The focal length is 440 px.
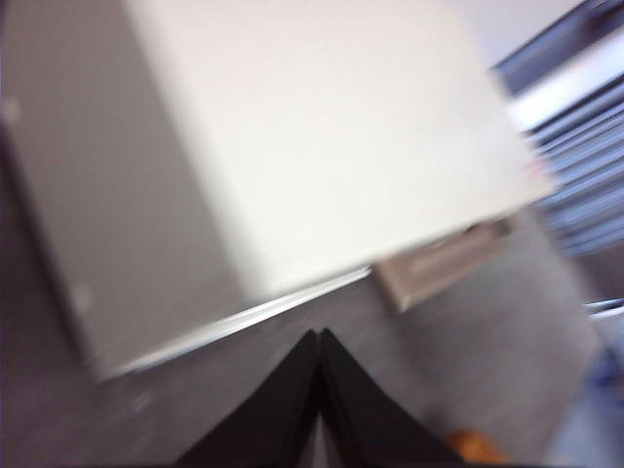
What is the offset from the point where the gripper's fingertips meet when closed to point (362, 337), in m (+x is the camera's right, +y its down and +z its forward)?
(0.043, 0.076, 0.328)

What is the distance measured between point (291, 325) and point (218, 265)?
26.5cm

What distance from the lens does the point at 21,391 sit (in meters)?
0.260

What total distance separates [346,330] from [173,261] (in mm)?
301

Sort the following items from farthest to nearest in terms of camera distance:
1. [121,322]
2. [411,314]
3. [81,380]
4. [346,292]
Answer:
[411,314]
[346,292]
[81,380]
[121,322]

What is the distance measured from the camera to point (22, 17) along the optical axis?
215mm

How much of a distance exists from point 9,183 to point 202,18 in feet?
0.702

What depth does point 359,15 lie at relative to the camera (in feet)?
0.833

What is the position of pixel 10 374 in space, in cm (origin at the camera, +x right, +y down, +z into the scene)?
(-18.1, 8.2, 25.9)

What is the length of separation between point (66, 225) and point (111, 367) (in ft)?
0.277

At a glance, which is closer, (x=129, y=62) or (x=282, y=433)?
(x=282, y=433)

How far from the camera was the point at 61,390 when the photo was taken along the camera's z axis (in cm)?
27.3

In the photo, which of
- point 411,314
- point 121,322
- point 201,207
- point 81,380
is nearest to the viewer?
point 201,207

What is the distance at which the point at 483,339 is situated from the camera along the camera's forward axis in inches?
23.17

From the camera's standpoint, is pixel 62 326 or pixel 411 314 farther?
pixel 411 314

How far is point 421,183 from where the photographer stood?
225 mm

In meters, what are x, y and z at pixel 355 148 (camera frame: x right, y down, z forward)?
(0.016, -0.039, 0.200)

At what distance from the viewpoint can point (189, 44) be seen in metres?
0.164

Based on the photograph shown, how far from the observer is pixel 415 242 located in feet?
0.671

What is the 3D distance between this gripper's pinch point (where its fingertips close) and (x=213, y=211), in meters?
0.056

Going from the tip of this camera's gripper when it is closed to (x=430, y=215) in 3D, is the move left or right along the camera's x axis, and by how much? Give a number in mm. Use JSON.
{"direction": "right", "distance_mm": 54}

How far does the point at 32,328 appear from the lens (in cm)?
27.6

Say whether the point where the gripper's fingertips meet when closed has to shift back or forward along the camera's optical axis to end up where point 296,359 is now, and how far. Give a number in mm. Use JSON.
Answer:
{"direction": "back", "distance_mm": 21}

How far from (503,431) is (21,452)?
496mm

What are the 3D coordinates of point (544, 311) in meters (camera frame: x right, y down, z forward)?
(0.373, 0.128, 0.738)

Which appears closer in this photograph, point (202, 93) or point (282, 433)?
point (282, 433)

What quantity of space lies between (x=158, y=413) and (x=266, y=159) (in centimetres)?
22.2
